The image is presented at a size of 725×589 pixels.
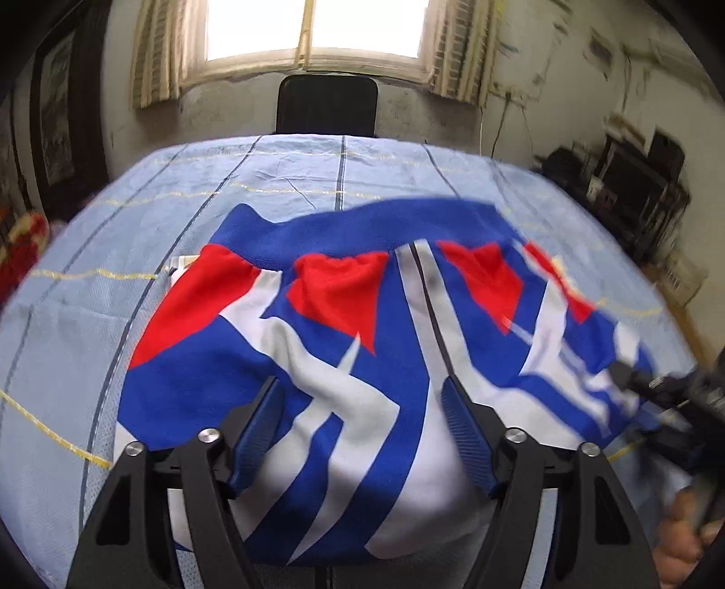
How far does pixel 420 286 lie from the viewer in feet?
0.511

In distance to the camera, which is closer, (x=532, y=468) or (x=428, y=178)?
(x=532, y=468)

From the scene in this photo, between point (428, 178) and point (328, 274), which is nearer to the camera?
point (328, 274)

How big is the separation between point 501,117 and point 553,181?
412 millimetres

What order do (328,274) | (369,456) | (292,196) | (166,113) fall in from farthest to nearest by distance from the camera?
(166,113)
(292,196)
(328,274)
(369,456)

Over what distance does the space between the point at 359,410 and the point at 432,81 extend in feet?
4.281

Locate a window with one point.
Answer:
[316, 27]

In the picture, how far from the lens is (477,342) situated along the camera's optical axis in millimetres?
139

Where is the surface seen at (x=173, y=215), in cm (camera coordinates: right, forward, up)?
(-20.8, 24.3, 10.2)

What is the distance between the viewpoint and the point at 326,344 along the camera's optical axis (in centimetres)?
13.0

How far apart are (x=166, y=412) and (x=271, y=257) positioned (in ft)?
0.366

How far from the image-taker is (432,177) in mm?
377

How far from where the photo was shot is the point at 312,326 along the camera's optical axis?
136 mm

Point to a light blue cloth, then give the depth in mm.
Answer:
(290, 172), 336 mm

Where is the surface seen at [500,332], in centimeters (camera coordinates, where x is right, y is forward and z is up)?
(7.7, 14.5, -1.4)

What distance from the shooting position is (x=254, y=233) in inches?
7.11

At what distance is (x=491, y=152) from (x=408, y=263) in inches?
55.61

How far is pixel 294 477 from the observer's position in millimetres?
91

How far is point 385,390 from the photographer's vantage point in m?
0.115
